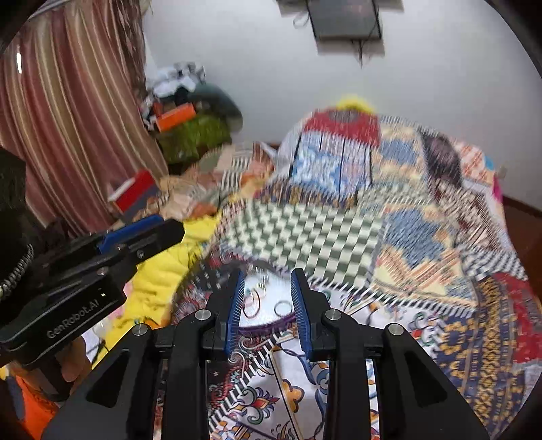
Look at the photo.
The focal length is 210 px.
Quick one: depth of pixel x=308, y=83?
1127 millimetres

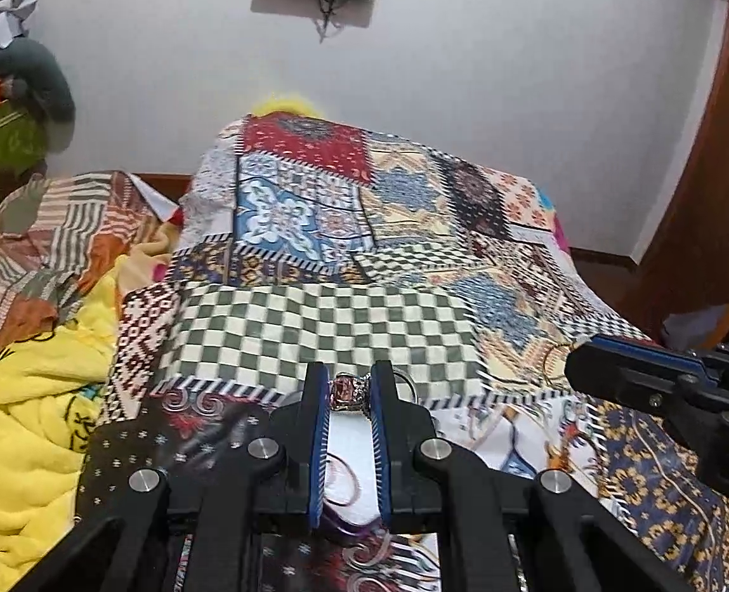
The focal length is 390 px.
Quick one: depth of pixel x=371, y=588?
175 millimetres

